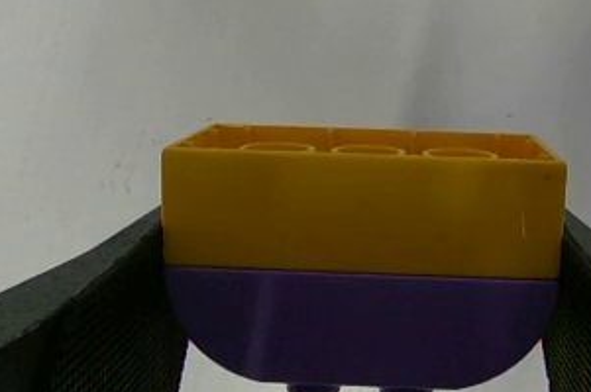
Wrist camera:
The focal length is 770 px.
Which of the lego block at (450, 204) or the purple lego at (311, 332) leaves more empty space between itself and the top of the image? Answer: The purple lego
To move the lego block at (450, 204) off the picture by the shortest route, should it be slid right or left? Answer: Right
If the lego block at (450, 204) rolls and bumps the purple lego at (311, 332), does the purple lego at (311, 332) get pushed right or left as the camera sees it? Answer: Left
